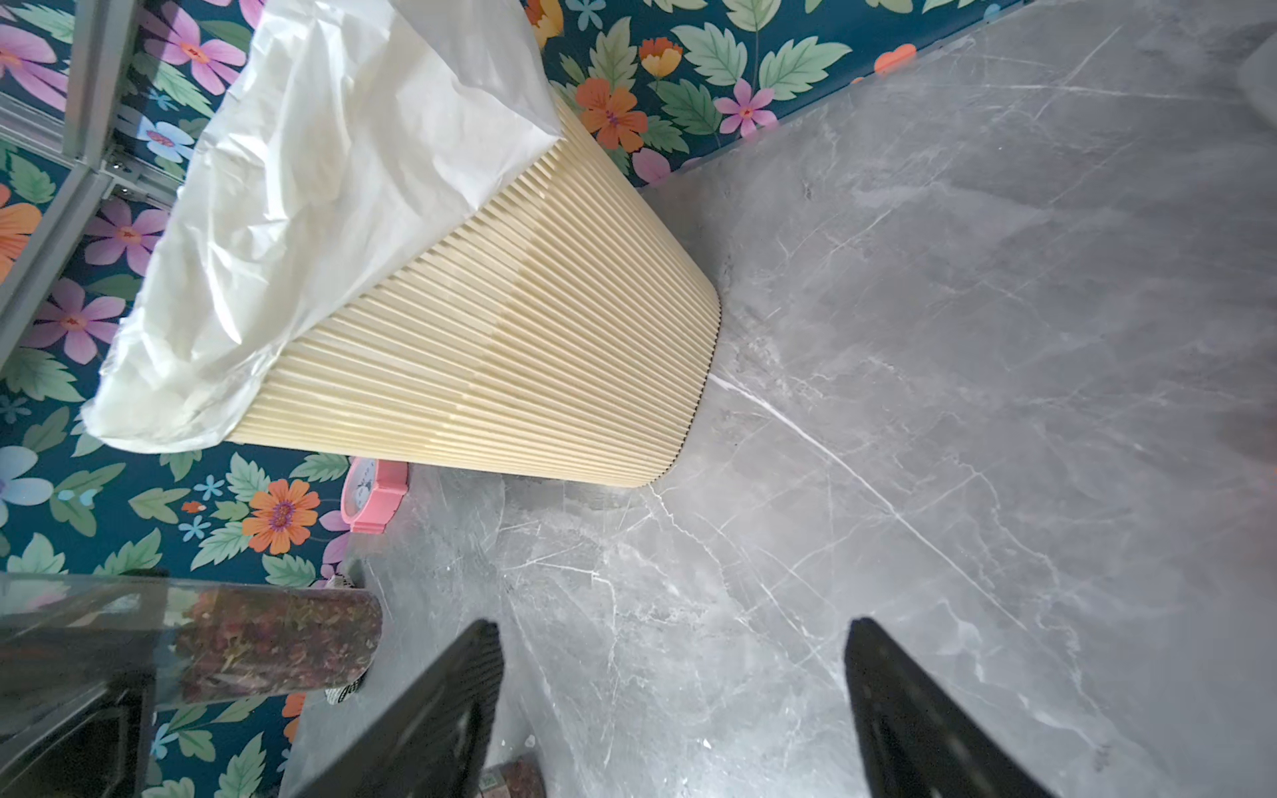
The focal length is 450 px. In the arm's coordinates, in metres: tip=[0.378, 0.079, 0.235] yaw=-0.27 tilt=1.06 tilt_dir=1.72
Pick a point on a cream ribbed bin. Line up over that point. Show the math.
Cream ribbed bin: pixel (525, 353)
Where the gripper would land: (891, 632)
Error right in the image ≈ -0.117 m
Error up in the image ≈ 0.124 m
Image right, in the arm's axes = (cos(yaw), sin(yaw)) = (cos(-0.27), sin(-0.27)) = (0.964, -0.267)
Image up, in the arm's axes = (-sin(yaw), cos(yaw)) = (0.267, 0.964)
Move = error right × image right + error up × image up = -0.117 × (0.964, -0.267) + 0.124 × (0.267, 0.964) = (-0.080, 0.151) m
New position = tip + move = (0.378, 0.079) + (-0.080, 0.151) = (0.298, 0.230) m
Length of the move = √((-0.080)² + 0.151²) = 0.171 m
Already lined up (within 0.02 m)? 0.171 ≥ 0.02, so no
